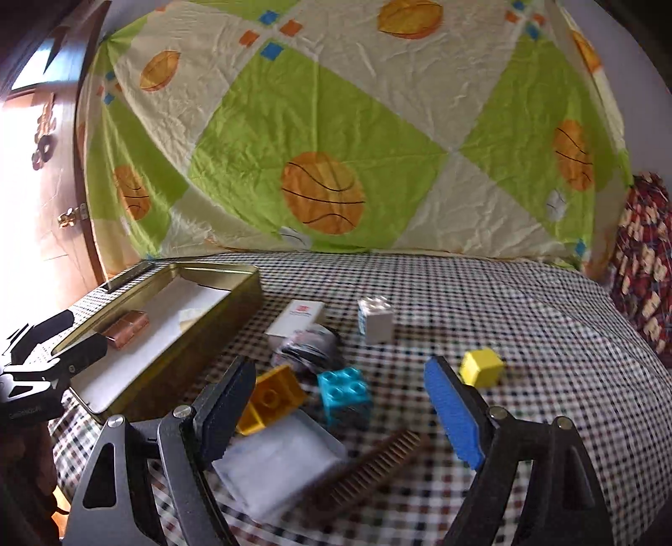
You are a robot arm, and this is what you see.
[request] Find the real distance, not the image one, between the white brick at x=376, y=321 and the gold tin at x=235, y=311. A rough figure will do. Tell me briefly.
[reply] Estimated: 16 centimetres.
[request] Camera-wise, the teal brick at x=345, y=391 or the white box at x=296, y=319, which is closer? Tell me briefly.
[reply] The teal brick is nearer.
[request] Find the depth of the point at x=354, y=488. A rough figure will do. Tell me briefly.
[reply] It's roughly 12 centimetres from the lens.
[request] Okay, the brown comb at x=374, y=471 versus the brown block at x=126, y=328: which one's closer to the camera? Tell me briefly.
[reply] The brown comb, by the look of it.
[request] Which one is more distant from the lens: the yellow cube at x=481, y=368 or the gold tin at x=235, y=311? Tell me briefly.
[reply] The farther one is the gold tin.
